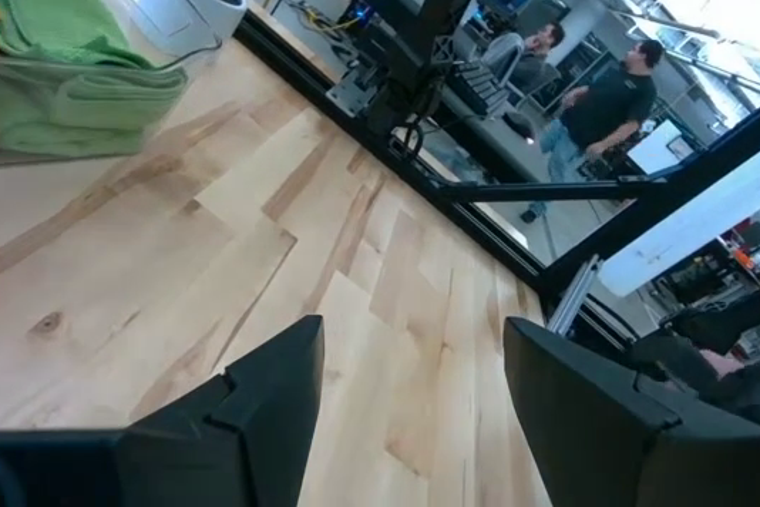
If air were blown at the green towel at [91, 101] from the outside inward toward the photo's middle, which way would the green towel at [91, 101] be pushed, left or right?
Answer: Right
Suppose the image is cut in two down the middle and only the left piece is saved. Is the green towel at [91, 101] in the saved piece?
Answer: Yes
